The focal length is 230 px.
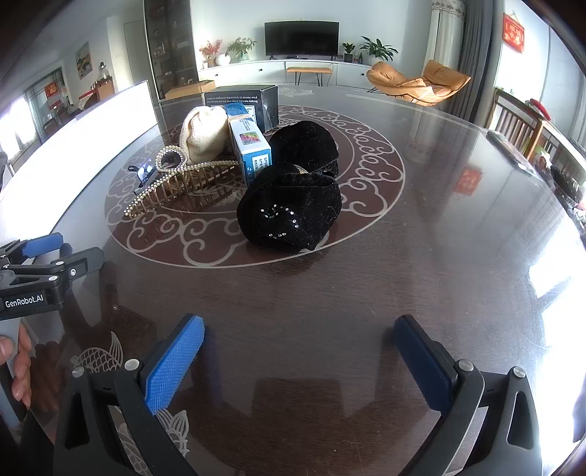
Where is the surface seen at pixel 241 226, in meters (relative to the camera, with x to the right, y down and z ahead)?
(-0.034, -0.015, 0.136)

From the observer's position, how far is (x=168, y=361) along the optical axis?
6.8 cm

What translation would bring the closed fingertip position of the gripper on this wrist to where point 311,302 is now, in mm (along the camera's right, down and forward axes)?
(7, -8, -9)

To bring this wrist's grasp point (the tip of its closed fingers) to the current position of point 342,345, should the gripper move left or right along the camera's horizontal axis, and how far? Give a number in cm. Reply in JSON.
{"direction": "right", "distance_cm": 2.2}

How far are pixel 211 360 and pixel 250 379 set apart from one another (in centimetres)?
2.3

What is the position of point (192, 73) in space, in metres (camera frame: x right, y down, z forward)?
(-1.472, -2.493, 2.167)

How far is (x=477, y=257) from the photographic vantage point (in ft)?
0.45

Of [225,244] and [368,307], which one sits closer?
[368,307]

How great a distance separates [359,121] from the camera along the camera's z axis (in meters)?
0.29

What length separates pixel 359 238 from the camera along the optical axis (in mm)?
149

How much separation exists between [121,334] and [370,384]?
149 mm

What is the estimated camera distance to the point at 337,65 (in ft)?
6.34

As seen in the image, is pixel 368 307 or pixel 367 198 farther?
pixel 367 198

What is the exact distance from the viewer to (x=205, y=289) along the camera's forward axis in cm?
12.6

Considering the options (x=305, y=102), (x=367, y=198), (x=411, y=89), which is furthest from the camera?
(x=411, y=89)

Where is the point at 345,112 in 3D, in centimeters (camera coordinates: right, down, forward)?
(8.0, -22.9, 31.6)

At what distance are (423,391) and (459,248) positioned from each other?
0.404 feet

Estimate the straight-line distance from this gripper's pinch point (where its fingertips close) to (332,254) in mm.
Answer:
42

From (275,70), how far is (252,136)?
2.85 m

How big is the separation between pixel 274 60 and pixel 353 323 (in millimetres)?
2990

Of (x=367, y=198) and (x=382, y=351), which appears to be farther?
(x=367, y=198)

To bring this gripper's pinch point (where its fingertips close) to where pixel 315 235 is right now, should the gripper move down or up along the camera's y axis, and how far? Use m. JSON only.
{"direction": "up", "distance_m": 0.045}

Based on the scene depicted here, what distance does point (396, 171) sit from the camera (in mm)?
204

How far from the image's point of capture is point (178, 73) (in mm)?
2168

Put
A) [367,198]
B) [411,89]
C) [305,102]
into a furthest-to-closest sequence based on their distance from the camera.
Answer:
[411,89] > [305,102] > [367,198]

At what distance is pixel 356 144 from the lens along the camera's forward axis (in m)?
0.24
